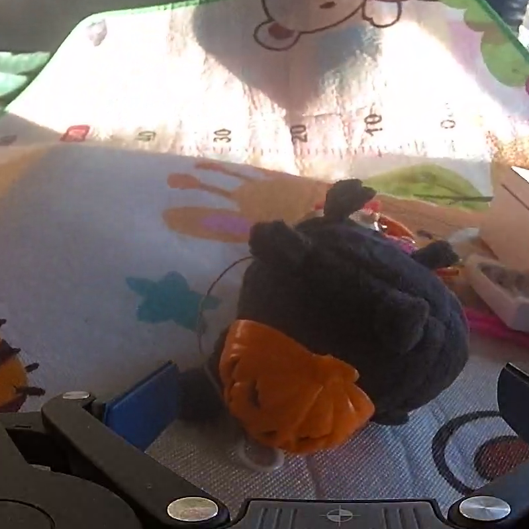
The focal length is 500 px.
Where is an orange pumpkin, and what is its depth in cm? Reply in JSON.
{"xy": [289, 397], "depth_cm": 15.4}
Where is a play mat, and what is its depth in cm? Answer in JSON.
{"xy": [71, 259], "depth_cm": 22.0}
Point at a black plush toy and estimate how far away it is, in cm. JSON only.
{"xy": [355, 291], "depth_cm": 15.7}
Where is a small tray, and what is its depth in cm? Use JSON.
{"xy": [515, 298], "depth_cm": 27.6}
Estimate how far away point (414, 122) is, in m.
0.64
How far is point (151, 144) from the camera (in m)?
0.59
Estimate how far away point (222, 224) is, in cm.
30.4
